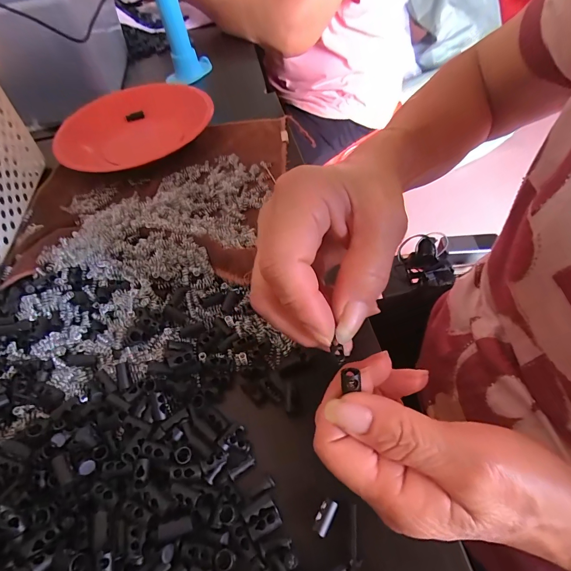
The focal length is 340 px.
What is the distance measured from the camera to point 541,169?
26.5cm

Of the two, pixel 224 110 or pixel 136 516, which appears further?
pixel 224 110

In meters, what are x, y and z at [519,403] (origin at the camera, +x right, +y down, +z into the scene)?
(0.189, 0.096, 0.273)

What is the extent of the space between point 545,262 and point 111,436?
12.46 inches

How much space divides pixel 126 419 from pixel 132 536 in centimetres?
6.5

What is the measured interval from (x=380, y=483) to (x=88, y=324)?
0.808ft

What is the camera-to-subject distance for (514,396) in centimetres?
27.7

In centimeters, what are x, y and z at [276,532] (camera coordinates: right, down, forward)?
(-0.5, 13.7, 18.6)

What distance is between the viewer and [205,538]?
0.19 metres

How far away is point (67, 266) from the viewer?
28.6 centimetres

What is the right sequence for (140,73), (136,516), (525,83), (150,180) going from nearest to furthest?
(136,516) < (525,83) < (150,180) < (140,73)

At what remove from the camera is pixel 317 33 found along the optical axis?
62.1 centimetres

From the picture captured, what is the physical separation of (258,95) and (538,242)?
53.3 centimetres

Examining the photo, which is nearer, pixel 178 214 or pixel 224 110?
pixel 178 214

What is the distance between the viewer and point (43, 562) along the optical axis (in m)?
0.18

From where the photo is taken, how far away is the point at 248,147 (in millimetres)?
404

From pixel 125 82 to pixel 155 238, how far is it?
572 mm

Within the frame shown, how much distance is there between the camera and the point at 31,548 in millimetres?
181

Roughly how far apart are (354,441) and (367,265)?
79 millimetres

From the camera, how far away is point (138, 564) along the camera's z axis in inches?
7.16

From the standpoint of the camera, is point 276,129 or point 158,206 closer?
point 158,206

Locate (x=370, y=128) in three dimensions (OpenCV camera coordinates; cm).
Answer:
(22.2, -40.6, 87.3)

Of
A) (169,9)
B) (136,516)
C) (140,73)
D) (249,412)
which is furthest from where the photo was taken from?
(140,73)
